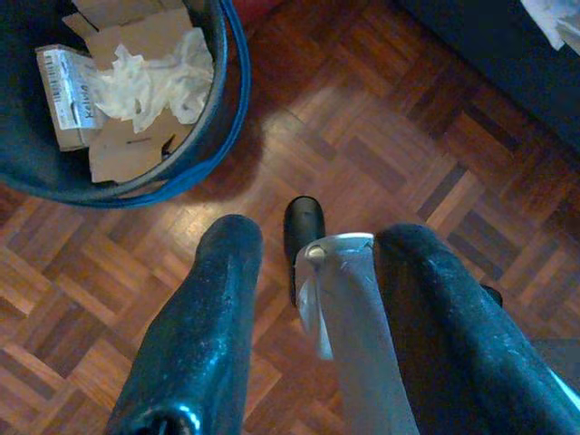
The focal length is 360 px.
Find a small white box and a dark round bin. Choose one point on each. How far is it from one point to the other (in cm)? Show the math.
Small white box: pixel (67, 85), depth ≈ 46.2 cm
Dark round bin: pixel (214, 117), depth ≈ 37.4 cm
Offset across the image ≈ 21.5 cm
Depth offset = 46.2 − 37.4 = 8.8 cm
Distance = √(offset across the image² + depth offset²) = √(21.5² + 8.8²) = 23.2 cm
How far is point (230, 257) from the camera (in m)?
0.075
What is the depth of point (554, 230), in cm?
65.4
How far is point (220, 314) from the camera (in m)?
0.061
